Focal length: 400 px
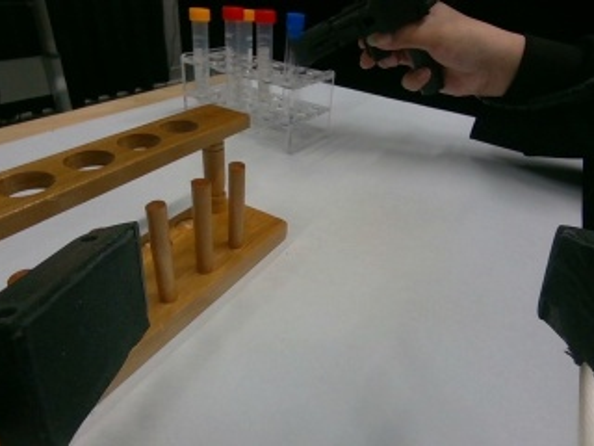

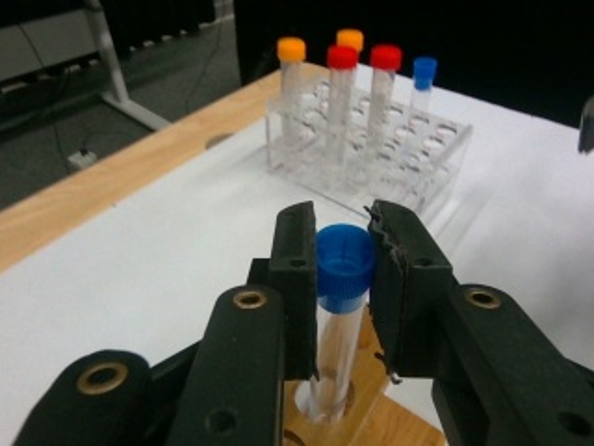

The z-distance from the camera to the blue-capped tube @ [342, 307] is 3.7 inches.
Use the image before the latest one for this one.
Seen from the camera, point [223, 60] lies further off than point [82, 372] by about 15.5 inches.
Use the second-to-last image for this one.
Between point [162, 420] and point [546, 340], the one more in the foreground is point [162, 420].
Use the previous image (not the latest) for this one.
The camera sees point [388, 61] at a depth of 15.8 inches.
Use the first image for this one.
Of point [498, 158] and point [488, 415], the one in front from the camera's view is point [488, 415].
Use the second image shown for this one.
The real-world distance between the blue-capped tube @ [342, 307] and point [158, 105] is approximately 73.9 inches.
